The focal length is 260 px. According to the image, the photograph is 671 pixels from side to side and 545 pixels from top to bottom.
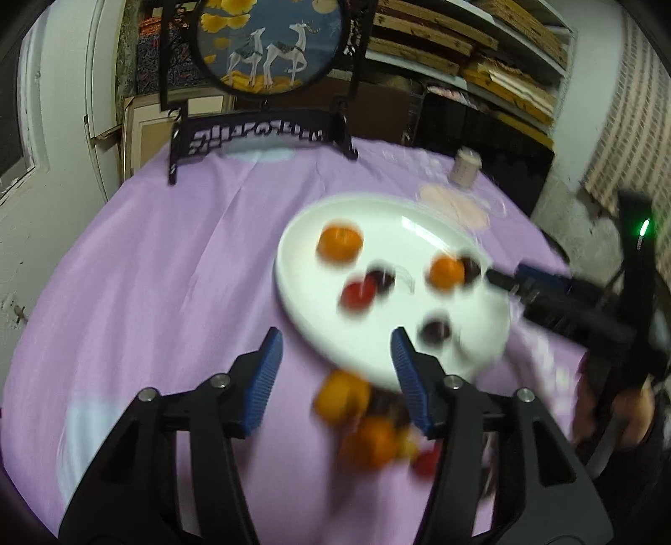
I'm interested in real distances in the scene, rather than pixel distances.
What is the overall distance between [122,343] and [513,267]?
1.697ft

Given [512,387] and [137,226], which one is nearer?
[512,387]

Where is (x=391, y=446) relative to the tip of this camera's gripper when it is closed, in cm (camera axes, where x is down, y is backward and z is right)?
(8.2, -0.4, 3.6)

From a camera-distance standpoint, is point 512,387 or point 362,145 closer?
point 512,387

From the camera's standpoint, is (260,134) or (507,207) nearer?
(260,134)

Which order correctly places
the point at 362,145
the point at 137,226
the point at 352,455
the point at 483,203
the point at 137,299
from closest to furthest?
the point at 352,455 → the point at 137,299 → the point at 137,226 → the point at 483,203 → the point at 362,145

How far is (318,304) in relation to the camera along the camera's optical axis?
23.1cm

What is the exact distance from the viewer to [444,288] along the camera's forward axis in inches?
10.40

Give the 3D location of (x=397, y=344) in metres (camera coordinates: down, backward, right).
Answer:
(0.035, -0.110, 0.028)

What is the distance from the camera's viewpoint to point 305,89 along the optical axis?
429 mm

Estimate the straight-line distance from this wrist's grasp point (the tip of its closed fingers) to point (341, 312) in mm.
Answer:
102

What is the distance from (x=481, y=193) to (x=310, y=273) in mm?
520

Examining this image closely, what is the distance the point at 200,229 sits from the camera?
291 mm

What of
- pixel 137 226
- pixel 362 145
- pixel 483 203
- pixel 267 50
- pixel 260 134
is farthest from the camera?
pixel 362 145

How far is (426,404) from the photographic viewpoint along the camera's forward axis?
6.8 cm

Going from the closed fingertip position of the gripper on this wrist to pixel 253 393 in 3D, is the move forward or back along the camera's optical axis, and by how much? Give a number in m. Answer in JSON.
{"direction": "back", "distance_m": 0.056}

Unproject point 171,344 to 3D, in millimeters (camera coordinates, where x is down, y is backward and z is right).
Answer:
(66, -178, -138)

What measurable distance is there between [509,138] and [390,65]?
0.74 meters

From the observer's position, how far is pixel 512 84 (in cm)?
88.2

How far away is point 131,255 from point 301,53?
0.45 metres

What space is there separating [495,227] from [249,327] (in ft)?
1.52

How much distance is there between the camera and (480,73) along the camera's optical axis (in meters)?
0.88

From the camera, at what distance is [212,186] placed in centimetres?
36.4

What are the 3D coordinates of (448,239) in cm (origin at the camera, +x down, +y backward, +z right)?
(-3.7, -33.0, 15.4)

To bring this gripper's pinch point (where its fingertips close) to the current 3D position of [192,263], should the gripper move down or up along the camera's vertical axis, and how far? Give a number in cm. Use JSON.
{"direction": "up", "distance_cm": 3.8}

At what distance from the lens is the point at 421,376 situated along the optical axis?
82mm

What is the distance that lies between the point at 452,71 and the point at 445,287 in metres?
1.27
